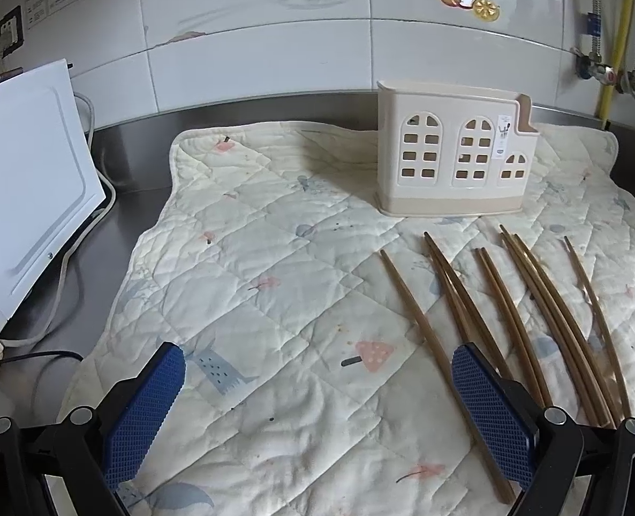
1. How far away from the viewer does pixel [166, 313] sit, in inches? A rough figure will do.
10 inches
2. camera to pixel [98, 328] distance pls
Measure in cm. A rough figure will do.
27 centimeters
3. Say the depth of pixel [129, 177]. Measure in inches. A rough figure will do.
19 inches
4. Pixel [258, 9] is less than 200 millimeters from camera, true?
no
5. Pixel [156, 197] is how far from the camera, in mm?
471 millimeters
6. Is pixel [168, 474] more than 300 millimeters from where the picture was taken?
no
